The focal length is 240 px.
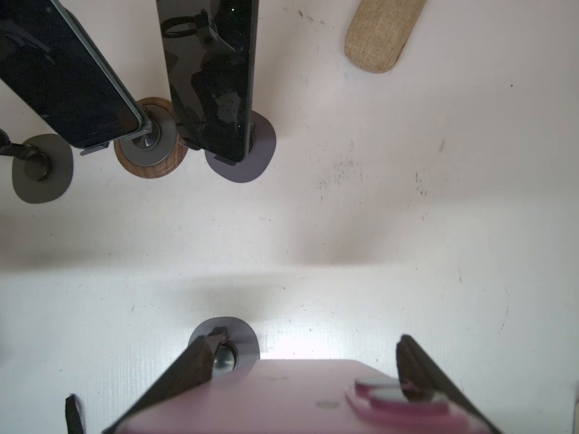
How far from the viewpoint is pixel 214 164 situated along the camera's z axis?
29.9cm

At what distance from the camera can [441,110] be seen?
0.906 ft

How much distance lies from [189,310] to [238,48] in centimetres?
25.4

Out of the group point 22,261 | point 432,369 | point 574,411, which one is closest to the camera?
point 432,369

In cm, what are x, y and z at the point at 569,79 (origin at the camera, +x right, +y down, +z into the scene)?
(32.7, -15.0, 26.6)

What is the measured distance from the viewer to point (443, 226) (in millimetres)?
264

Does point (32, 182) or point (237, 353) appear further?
point (32, 182)

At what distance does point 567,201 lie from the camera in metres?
0.254

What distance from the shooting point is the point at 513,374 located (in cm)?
24.3

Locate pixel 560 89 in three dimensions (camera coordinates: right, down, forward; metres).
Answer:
(0.316, -0.139, 0.266)

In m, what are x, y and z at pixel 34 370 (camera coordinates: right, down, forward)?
(-0.296, 0.167, 0.301)

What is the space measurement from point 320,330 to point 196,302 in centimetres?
14.4

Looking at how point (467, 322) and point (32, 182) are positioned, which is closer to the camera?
point (467, 322)

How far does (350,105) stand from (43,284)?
0.423 metres

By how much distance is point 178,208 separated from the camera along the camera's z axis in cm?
30.0

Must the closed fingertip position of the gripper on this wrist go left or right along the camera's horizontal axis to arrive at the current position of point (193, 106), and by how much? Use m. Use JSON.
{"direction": "left", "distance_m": 0.084}

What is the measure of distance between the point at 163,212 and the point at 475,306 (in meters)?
0.368

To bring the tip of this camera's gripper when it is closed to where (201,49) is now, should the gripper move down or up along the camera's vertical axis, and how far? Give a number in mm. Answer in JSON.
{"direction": "up", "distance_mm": 161}

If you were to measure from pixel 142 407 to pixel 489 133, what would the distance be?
36.3 cm

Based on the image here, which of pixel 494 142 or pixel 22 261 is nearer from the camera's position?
pixel 494 142

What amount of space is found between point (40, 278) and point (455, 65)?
0.556m

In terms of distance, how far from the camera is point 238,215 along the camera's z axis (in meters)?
0.292

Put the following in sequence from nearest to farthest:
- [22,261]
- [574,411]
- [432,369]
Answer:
[432,369] < [574,411] < [22,261]

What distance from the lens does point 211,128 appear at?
0.214m

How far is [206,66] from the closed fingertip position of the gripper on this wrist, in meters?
0.188

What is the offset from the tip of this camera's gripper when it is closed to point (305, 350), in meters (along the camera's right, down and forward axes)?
(0.013, 0.087, 0.173)

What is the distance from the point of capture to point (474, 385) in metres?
0.247
